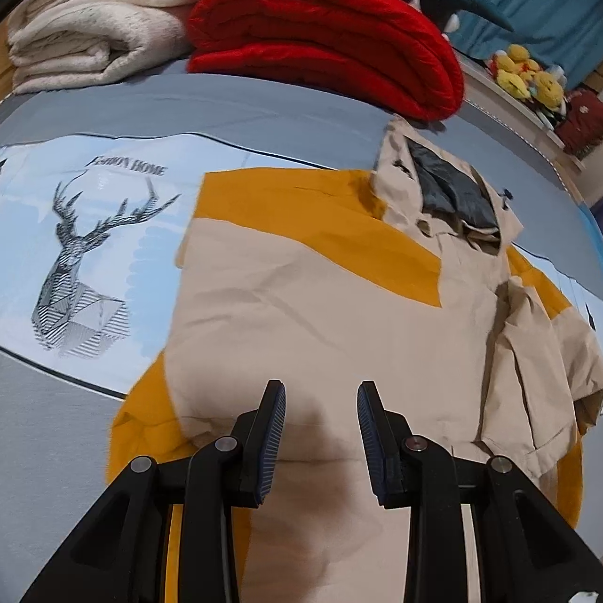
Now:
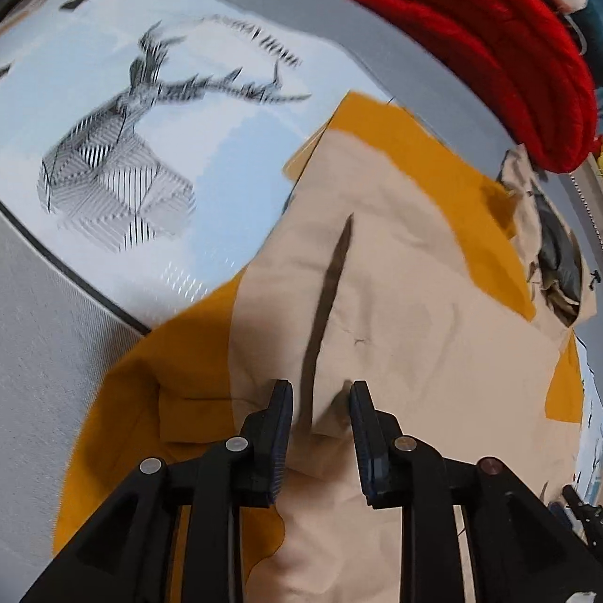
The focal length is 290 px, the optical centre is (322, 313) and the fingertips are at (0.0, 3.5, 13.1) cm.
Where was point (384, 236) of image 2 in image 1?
[247, 280]
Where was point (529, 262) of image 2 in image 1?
[414, 222]
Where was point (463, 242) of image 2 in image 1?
[320, 247]
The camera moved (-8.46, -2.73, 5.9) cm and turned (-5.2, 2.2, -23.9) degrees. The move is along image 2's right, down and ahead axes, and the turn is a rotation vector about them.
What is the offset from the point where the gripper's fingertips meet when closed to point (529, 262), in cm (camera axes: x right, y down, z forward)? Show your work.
Same point in image 1: (414, 222)
Lens distortion: too large to triangulate
Depth by eye ≈ 24.2 cm
Right of the camera ≈ 21.4 cm
Down from the camera ≈ -5.3 cm
From the fingertips = (right, down, depth) − fingertips = (21.4, -5.3, 24.2) − (0.0, 3.5, 13.1) = (21.4, -8.8, 11.1) cm
Between the fingers? no
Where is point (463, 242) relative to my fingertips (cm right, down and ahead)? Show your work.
Same point in image 1: (320, 247)
Lens distortion: too large to triangulate
Depth by eye ≈ 19.3 cm
Right of the camera ≈ 10.4 cm
Down from the camera ≈ -5.2 cm
From the fingertips = (right, down, depth) − fingertips = (10.4, -5.2, 19.3) − (0.0, 3.5, 13.1) = (10.4, -8.7, 6.2) cm
Between the fingers? no
